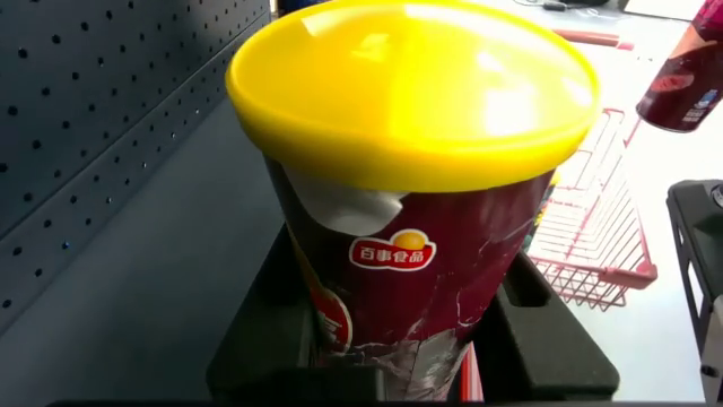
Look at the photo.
Prompt: Compute the depth of the spot at (52, 121) in camera coordinates.
Response: approx. 9.6 inches

Prompt: Please report the distance between the lens and the spot at (103, 334).
Response: approx. 9.3 inches

Prompt: Does the spot at (153, 120) sit beyond the 8 inches mark from the camera? (Y/N)
Response: Y

Prompt: What is the distance between the camera and the spot at (166, 189)?
Response: approx. 13.4 inches

Prompt: Distance between the spot at (166, 189) and the spot at (87, 280) please
Response: approx. 4.2 inches

